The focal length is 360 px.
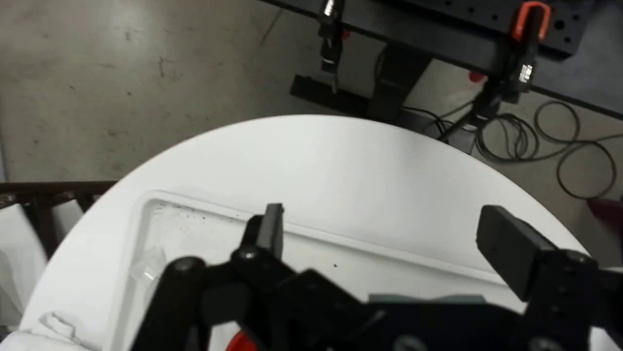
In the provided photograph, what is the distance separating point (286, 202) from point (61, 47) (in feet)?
4.60

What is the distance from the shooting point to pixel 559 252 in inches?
4.66

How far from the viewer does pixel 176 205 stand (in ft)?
1.65

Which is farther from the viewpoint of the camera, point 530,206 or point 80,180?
point 80,180

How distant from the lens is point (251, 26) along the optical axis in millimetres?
1310

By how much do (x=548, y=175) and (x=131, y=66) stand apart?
1.56m

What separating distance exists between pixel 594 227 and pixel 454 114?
614mm

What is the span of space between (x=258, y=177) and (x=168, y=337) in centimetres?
43.4

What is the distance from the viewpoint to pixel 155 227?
1.693 feet

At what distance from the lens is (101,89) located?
1.37 m

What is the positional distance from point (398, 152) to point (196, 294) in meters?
0.43

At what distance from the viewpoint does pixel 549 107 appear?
1235mm

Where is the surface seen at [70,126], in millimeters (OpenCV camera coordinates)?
(-927, -192, 1379)

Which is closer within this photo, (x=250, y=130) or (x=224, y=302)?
(x=224, y=302)

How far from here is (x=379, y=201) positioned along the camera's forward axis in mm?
493

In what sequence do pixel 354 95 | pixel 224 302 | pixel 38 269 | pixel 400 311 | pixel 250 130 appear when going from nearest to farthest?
pixel 400 311 → pixel 224 302 → pixel 250 130 → pixel 38 269 → pixel 354 95

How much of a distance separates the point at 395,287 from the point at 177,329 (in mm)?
442

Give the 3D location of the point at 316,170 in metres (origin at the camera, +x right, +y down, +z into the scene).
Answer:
(0.008, -0.007, 0.503)

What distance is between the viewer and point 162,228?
1.695 feet

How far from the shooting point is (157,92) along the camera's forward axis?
52.77 inches

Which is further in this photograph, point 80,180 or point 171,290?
point 80,180

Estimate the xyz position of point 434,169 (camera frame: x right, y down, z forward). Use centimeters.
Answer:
(16.8, -0.8, 48.7)

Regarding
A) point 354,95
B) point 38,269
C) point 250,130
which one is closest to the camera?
point 250,130
